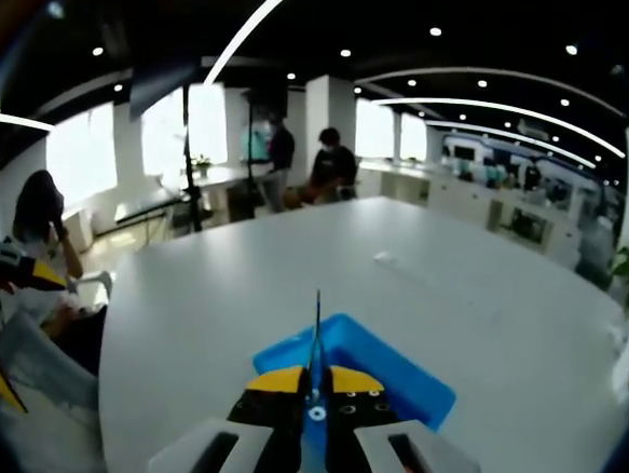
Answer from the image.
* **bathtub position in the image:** No bathtub visible
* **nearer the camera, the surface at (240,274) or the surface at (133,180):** surface at (240,274)
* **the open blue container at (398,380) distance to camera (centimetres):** 19.8
